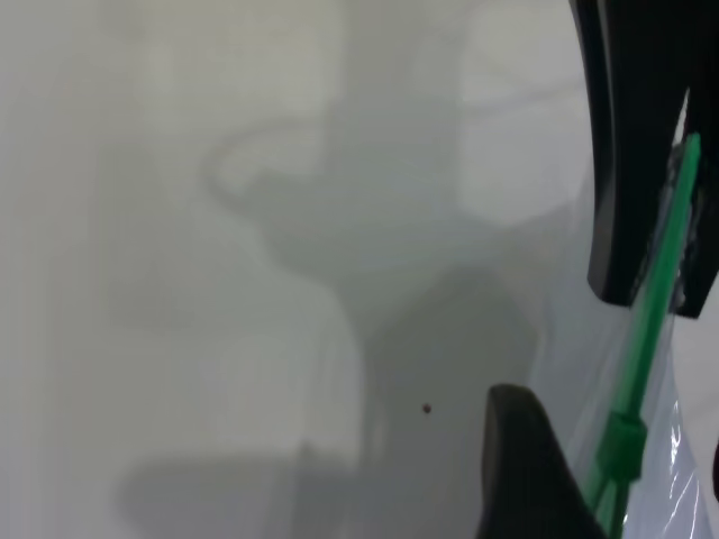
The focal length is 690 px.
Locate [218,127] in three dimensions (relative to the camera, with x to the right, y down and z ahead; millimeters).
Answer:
(-75, -76, 347)

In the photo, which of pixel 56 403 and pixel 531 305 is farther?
pixel 531 305

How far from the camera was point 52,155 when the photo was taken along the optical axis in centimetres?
32.5

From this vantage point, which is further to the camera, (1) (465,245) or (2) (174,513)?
(1) (465,245)

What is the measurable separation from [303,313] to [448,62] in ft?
0.55

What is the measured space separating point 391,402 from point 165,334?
0.11 m

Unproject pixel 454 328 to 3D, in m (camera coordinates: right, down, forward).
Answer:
(0.043, 0.025, 0.338)

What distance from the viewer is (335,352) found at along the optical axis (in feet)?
1.06

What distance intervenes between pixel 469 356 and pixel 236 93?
0.585ft

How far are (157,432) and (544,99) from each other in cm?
26.9

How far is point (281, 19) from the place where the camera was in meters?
0.37

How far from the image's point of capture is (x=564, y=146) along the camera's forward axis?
0.38m

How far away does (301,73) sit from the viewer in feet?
1.20

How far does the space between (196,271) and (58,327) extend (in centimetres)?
6.3

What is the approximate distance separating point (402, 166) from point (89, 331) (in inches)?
6.76

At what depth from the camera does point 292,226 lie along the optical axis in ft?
1.11

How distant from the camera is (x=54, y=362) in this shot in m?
0.30

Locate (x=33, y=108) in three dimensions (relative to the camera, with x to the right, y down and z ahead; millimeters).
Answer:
(-158, -81, 330)

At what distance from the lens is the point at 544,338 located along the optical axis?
1.133 ft

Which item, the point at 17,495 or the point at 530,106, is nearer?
the point at 17,495

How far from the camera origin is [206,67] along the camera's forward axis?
35.6 centimetres
